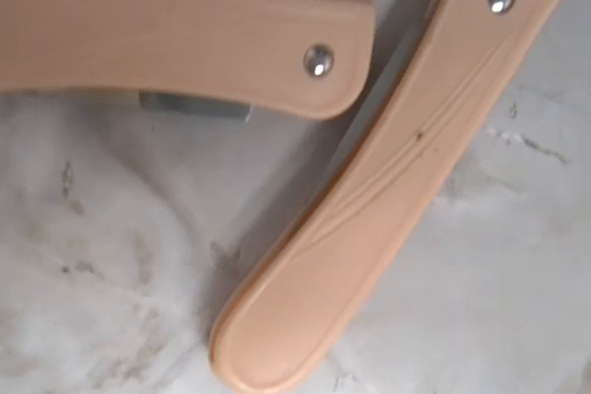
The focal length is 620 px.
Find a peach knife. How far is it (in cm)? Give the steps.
Pixel: (299, 298)
Opposite edges: (346, 142), (432, 199)
Size in pixels = √((432 − 346)² + (199 − 142)²) = 103 px
Physical size ≈ 2.1 cm
Depth = focal length × physical size ÷ size in pixels = 620 × 2.1 ÷ 103 = 12.6 cm
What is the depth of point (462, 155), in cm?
13.4
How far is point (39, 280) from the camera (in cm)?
12.3
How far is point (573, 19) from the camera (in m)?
0.130
